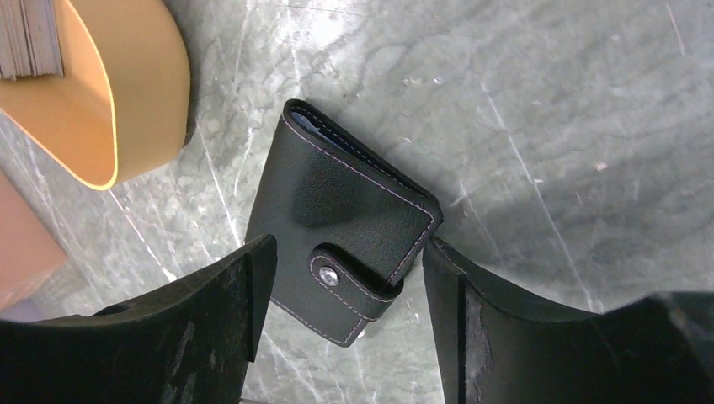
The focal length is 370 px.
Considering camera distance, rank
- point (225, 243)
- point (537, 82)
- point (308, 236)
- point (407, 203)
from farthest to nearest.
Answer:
point (225, 243) → point (308, 236) → point (407, 203) → point (537, 82)

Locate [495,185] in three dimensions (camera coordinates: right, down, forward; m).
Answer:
(0.046, -0.005, 0.127)

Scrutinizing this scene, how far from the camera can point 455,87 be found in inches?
4.72

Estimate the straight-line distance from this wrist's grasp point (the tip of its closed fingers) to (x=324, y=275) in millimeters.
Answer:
20

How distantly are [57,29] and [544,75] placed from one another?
257mm

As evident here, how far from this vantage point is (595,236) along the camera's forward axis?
11.8 cm

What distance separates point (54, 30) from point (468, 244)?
0.836 ft

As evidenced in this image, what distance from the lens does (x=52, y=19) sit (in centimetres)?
20.3

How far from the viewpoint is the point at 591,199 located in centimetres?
11.4

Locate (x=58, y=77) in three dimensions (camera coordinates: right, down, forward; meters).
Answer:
(-0.190, -0.077, 0.225)

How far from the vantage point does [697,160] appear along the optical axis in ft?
0.318

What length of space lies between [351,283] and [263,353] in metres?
0.157

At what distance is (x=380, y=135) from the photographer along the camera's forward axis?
141 mm

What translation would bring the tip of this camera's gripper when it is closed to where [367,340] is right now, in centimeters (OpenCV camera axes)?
(0.8, 5.9, 5.3)

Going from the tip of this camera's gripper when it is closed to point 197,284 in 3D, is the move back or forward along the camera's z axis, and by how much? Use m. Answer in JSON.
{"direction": "back", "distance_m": 0.056}

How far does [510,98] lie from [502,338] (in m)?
0.076

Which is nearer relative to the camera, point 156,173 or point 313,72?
point 313,72

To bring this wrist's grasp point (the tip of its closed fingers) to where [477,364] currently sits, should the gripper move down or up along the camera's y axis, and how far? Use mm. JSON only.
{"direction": "down", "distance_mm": 18}

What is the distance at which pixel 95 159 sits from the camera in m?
0.198

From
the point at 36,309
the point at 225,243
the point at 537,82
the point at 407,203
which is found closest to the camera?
the point at 537,82

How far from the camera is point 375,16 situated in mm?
122

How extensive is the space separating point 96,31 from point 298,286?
13.0 centimetres

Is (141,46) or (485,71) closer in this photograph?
(485,71)

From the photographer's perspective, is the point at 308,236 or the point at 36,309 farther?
the point at 36,309

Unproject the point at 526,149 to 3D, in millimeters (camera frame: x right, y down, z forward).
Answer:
(52, -16, 117)

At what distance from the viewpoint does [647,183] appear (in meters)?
0.105

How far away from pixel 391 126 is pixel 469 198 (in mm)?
39
